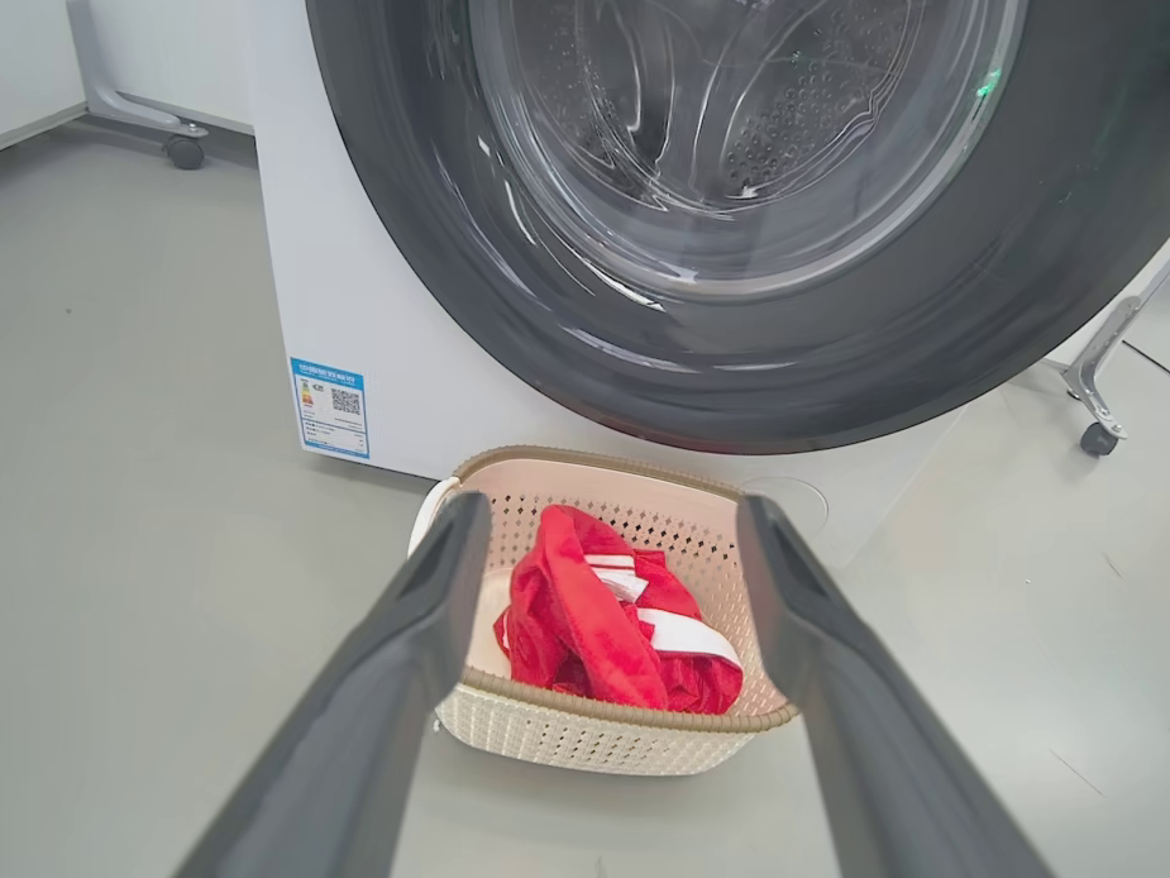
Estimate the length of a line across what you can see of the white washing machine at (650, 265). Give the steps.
True size ≈ 57.6 cm
Opposite edges: (273, 265), (1142, 265)
Size in pixels = 1142 - 273 = 869 px
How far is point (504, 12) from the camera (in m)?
0.388
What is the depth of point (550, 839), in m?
0.444
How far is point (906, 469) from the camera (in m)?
0.575
